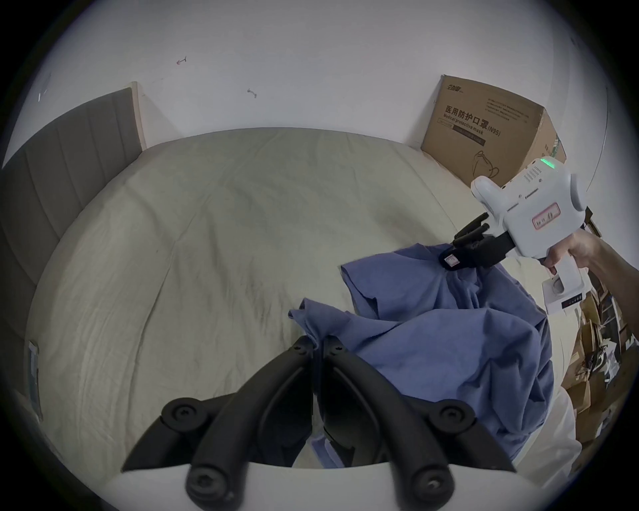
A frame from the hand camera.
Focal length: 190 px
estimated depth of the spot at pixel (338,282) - 0.212 m
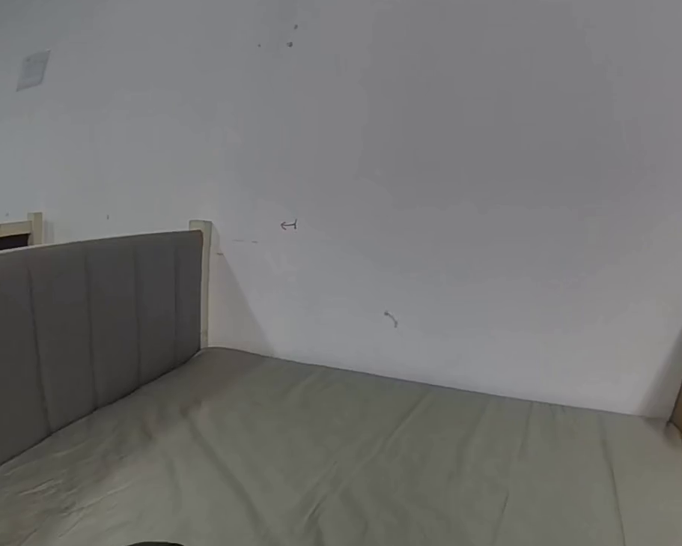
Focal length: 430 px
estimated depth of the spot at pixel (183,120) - 1.310 m
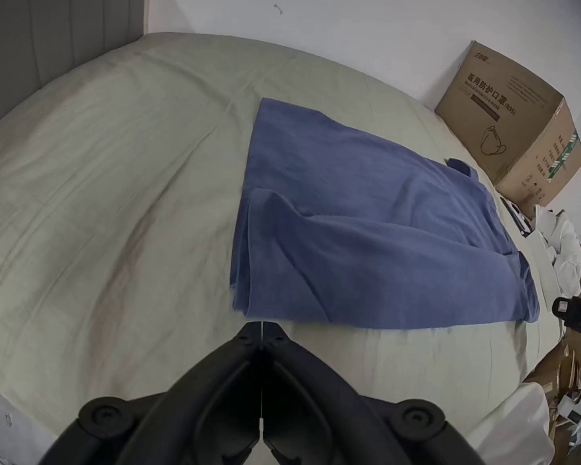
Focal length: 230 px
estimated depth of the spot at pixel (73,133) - 0.193 m
